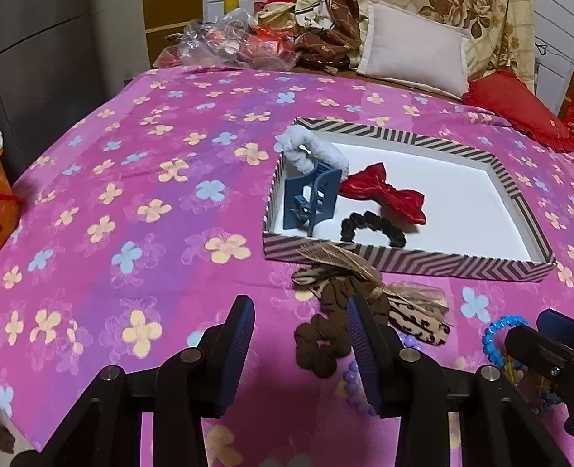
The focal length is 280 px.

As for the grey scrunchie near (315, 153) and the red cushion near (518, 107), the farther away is the red cushion.
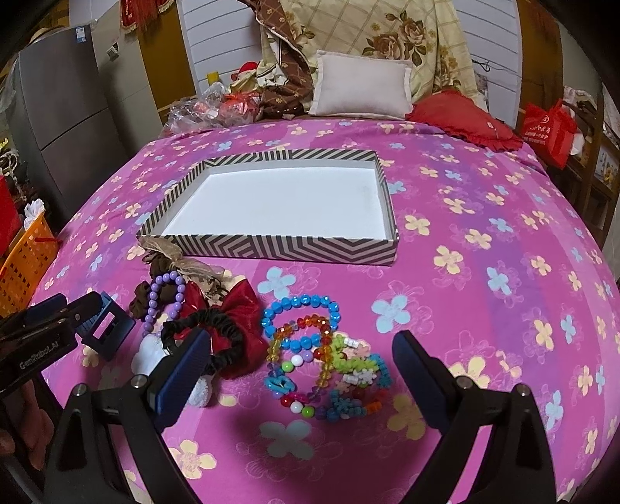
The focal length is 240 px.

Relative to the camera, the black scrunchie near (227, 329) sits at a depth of eighteen centimetres.
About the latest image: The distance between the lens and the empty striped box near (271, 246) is twenty-four centimetres.
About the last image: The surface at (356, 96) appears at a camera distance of seventy-one centimetres.
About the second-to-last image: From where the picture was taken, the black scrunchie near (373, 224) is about twenty-seven centimetres away.
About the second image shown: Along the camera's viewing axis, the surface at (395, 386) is sixteen centimetres out.
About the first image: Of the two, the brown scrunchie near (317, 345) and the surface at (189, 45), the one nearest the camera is the brown scrunchie near (317, 345).
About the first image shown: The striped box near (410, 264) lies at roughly twenty-three centimetres from the camera.
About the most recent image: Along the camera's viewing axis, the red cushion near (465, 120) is forty-nine centimetres out.
